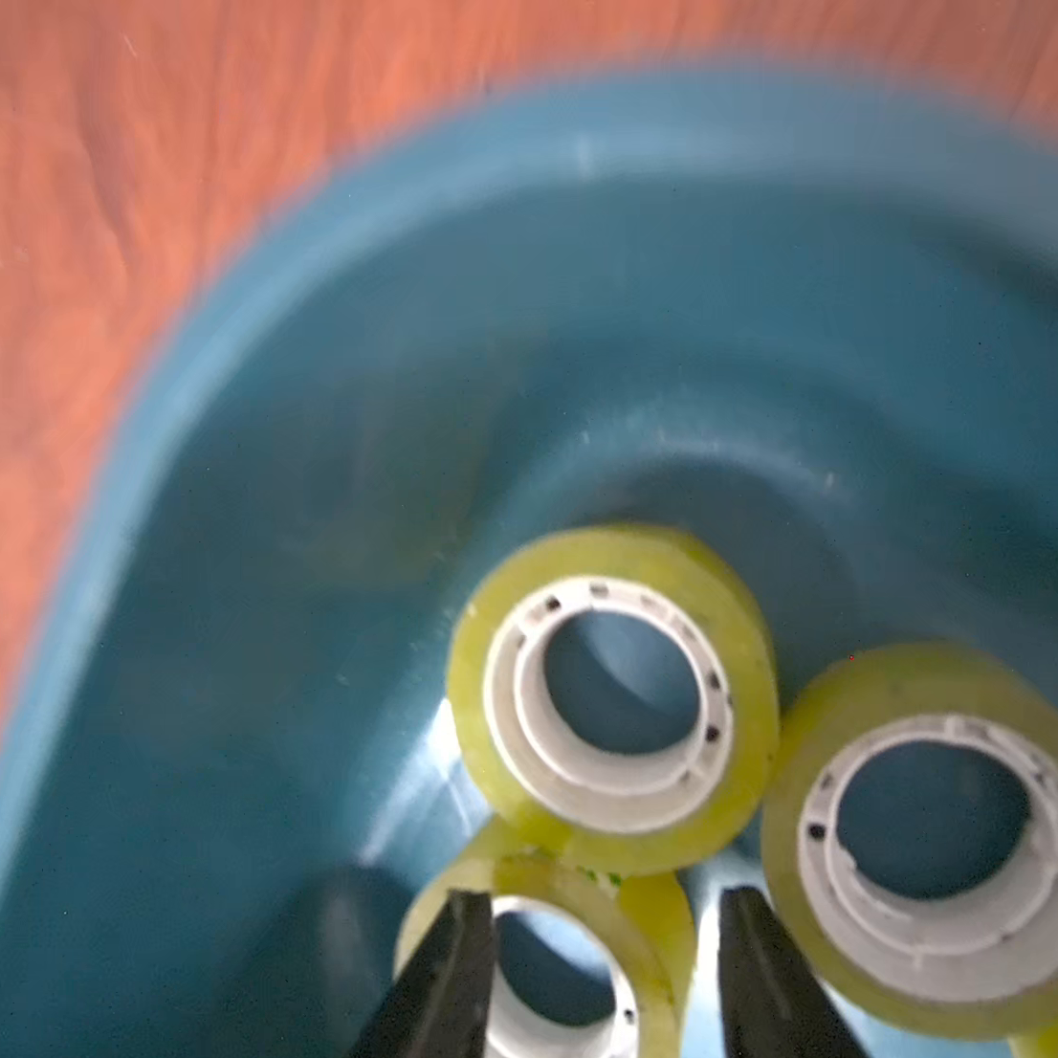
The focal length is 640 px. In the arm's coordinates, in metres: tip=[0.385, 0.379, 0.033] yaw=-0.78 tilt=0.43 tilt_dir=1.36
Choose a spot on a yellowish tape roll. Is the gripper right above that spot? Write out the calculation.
Yellowish tape roll: pixel (617, 810)
Going straight down, the gripper lands at: (625, 929)
Offset right in the image ≈ -0.001 m
Offset up in the image ≈ 0.017 m
Image right, in the arm's axes = (cos(yaw), sin(yaw)) = (cos(-0.78), sin(-0.78)) = (0.711, -0.703)
Image up, in the arm's axes = (-sin(yaw), cos(yaw)) = (0.703, 0.711)
Move = offset right · image right + offset up · image up = -0.001 · (0.711, -0.703) + 0.017 · (0.703, 0.711) = (0.011, 0.013) m
Target = tip + move = (0.385, 0.379) + (0.011, 0.013) = (0.396, 0.392) m
Length of the move = √(0.011² + 0.013²) = 0.017 m
Lined up (within 0.02 m)? 0.017 < 0.02, so yes
